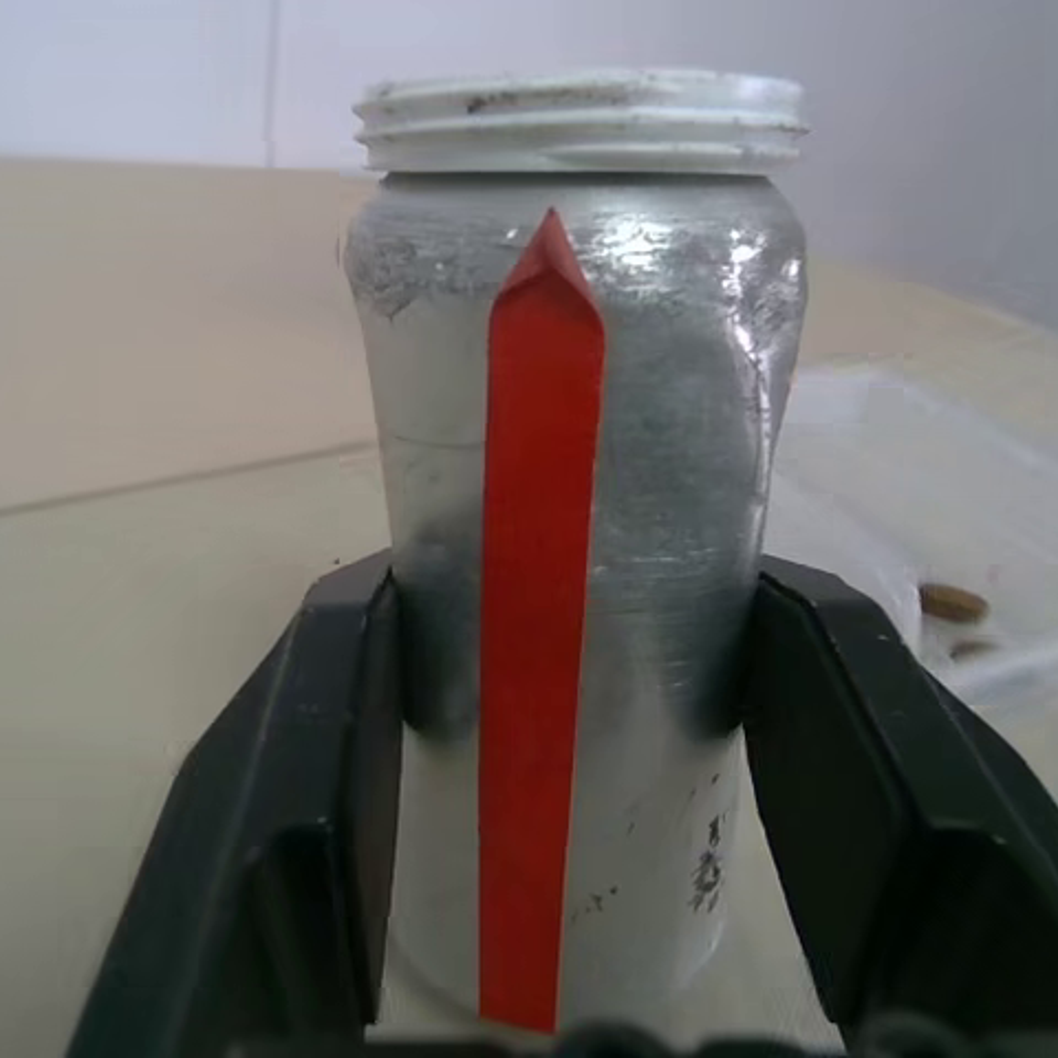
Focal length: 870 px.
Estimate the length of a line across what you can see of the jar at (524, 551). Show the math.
Actual size ≈ 3.5 cm
Edge pixels: (393, 554), (759, 548)
Size in the image = sqrt((759 - 393)^2 + (554 - 548)^2) = 366 px
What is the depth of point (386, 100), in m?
0.071
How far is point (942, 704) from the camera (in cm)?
6.8
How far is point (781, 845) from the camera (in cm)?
8.1
